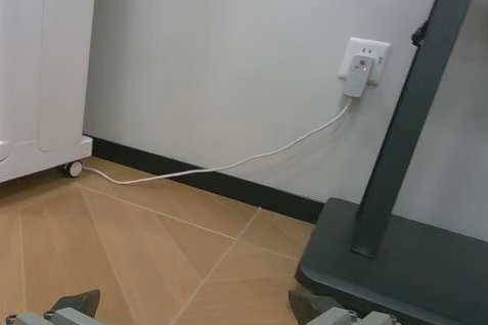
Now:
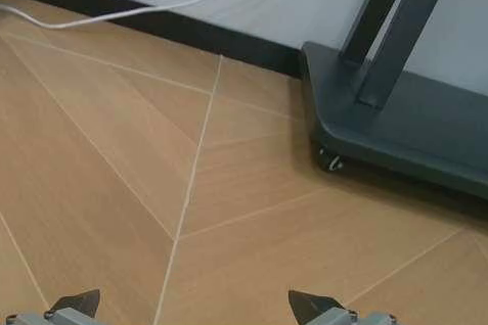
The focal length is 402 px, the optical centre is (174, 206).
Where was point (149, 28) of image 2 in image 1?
[199, 184]
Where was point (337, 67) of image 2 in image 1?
[352, 220]
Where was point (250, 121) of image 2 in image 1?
[261, 263]
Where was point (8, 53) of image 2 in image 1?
[80, 202]
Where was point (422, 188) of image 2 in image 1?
out of view
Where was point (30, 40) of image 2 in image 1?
[100, 192]
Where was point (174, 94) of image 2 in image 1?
[200, 237]
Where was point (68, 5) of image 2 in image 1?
[139, 167]
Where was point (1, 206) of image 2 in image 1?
[28, 308]
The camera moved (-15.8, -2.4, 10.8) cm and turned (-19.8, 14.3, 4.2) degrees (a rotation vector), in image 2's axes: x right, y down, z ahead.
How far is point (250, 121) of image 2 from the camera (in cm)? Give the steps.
In image 1: (261, 263)
Lens distortion: small
With the camera's turn undone = (261, 263) rotated by (19.8, -14.3, -4.2) degrees = (158, 119)
Disparity in x = 158 - 250 = -92 px
Pixels from centre = 158 - 174 = -16 px
Depth = (focal length × move right - pixels from centre × move ahead) / disparity = (402 × (-15.8) - (-16) × 10.8) / (-92) = (-6351.6 - (-172.8)) / (-92) = -6178.8 / (-92) = 67.2 cm
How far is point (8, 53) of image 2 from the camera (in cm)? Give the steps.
In image 1: (80, 202)
Lens distortion: small
With the camera's turn undone = (80, 202) rotated by (19.8, -14.3, -4.2) degrees = (-52, 61)
Disparity in x = -52 - 8 = -60 px
Pixels from centre = -52 - 174 = -226 px
Depth = (focal length × move right - pixels from centre × move ahead) / disparity = (402 × (-15.8) - (-226) × 10.8) / (-60) = (-6351.6 - (-2440.8)) / (-60) = -3910.8 / (-60) = 65.2 cm
